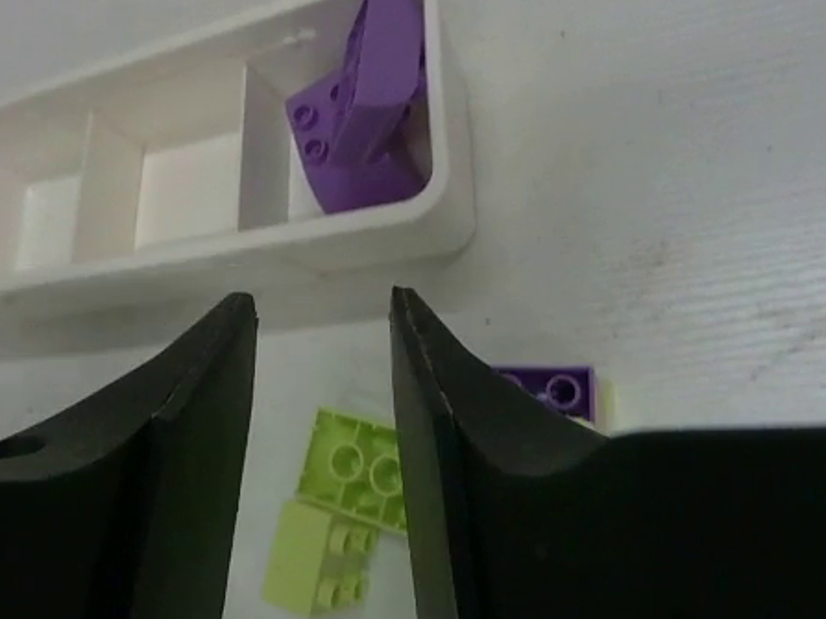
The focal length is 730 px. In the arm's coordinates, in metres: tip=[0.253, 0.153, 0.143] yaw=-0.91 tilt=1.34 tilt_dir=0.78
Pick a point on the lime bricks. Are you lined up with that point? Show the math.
Lime bricks: at (348, 505)
Spot straight below the gripper: (506, 405)
Offset right in the picture: about -0.050 m
Offset up in the picture: about -0.031 m
Picture right, in the arm's axes = (cos(yaw), sin(yaw)) = (cos(-0.91), sin(-0.91)) = (0.614, -0.790)
Picture up, in the arm's axes = (-sin(yaw), cos(yaw)) = (0.790, 0.614)
Move = offset right * picture right + offset up * picture up = -0.050 * (0.614, -0.790) + (-0.031) * (0.790, 0.614) = (-0.055, 0.020) m
Target = tip + move = (0.253, 0.153) + (-0.055, 0.020) = (0.198, 0.173) m
Length of the move = sqrt((-0.055)^2 + 0.020^2) = 0.059 m
Lined up (within 0.02 m)? 0.059 >= 0.02, so no
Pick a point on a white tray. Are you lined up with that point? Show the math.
White tray: at (180, 259)
Spot straight below the gripper: (506, 405)
Offset right in the picture: about -0.092 m
Offset up in the picture: about 0.048 m
Picture right, in the arm's axes = (cos(yaw), sin(yaw)) = (cos(-0.91), sin(-0.91)) = (0.614, -0.790)
Picture up, in the arm's axes = (-sin(yaw), cos(yaw)) = (0.790, 0.614)
Move = offset right * picture right + offset up * picture up = -0.092 * (0.614, -0.790) + 0.048 * (0.790, 0.614) = (-0.019, 0.102) m
Target = tip + move = (0.253, 0.153) + (-0.019, 0.102) = (0.234, 0.255) m
Length of the move = sqrt((-0.019)^2 + 0.102^2) = 0.104 m
Lined up (within 0.02 m)? 0.104 >= 0.02, so no
